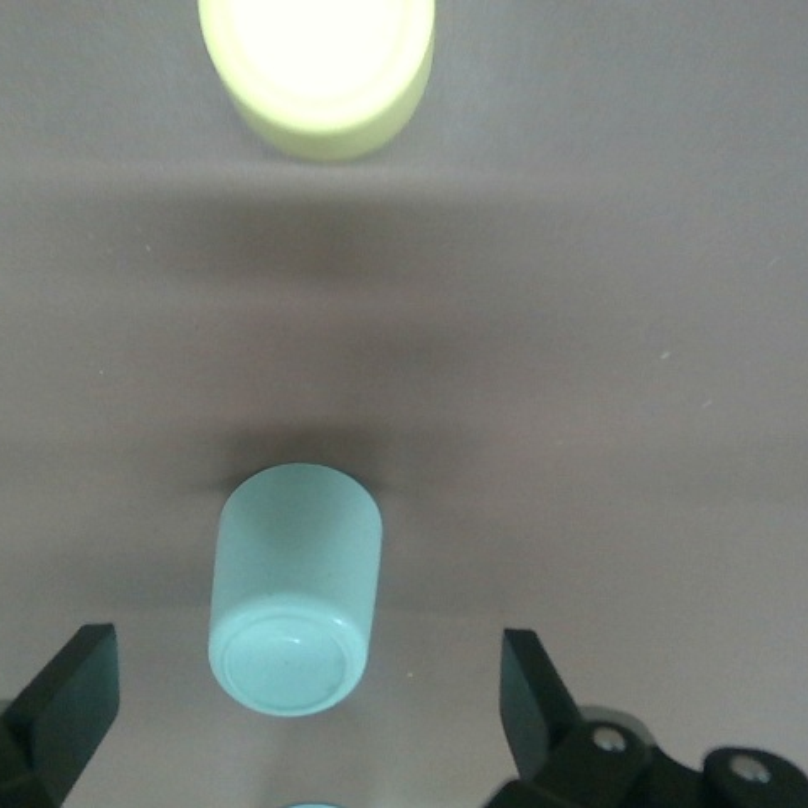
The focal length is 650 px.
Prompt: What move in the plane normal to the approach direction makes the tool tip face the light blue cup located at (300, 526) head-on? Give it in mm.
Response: Left 12 millimetres; up 2 millimetres

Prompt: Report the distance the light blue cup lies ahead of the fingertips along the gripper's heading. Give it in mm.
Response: About 94 millimetres

